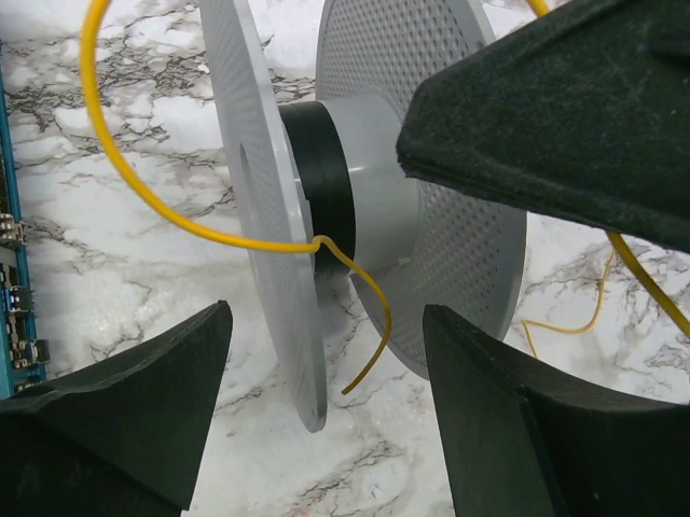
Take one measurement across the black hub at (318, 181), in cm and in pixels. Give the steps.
True size ~ 1.9 cm
Opposite edges: (302, 186), (348, 173)
Apparent size = sqrt((348 - 302)**2 + (186 - 173)**2) = 48 px
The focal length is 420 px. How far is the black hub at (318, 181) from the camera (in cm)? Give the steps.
Distance from the camera = focal length * true size / apparent size = 420 * 1.9 / 48 = 16.6 cm
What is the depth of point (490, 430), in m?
0.090
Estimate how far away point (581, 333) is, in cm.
34.1
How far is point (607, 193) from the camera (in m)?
0.060
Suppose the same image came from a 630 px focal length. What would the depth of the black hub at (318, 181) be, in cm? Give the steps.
Distance from the camera = focal length * true size / apparent size = 630 * 1.9 / 48 = 24.9 cm
